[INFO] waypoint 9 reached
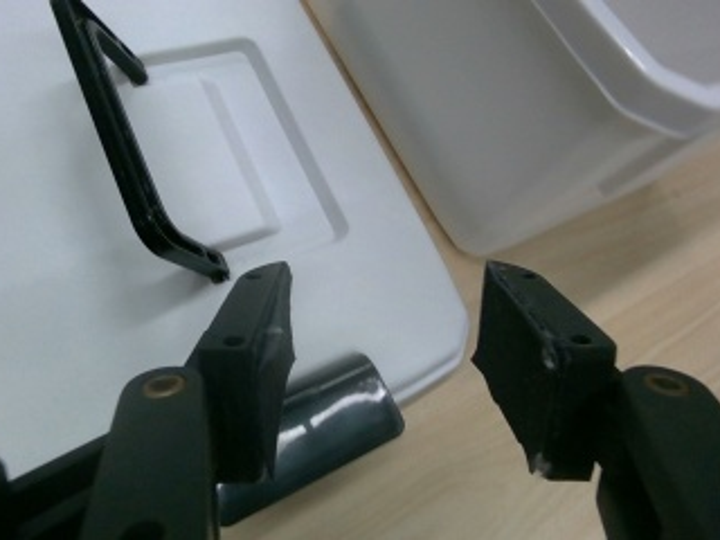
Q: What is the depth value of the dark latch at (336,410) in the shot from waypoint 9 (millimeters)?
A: 156 mm
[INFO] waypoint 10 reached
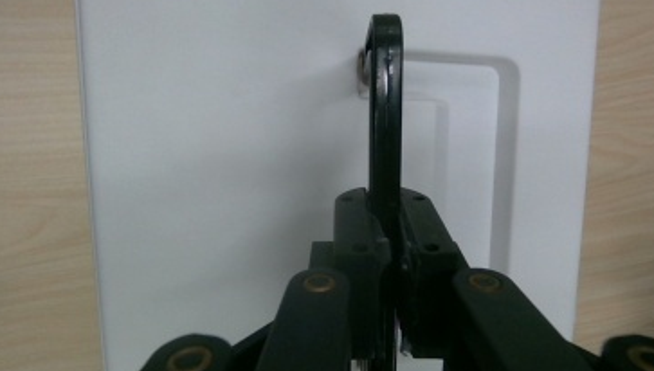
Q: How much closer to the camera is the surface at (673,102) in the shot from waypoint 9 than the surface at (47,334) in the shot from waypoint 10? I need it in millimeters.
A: 146 mm
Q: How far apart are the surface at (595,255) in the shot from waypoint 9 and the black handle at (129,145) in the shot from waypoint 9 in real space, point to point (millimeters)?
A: 229 mm
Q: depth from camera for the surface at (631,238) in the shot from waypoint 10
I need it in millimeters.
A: 374 mm
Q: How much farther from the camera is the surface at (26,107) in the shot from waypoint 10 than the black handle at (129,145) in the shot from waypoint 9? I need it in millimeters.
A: 122 mm
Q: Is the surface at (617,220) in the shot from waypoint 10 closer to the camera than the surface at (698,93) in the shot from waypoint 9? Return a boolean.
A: false
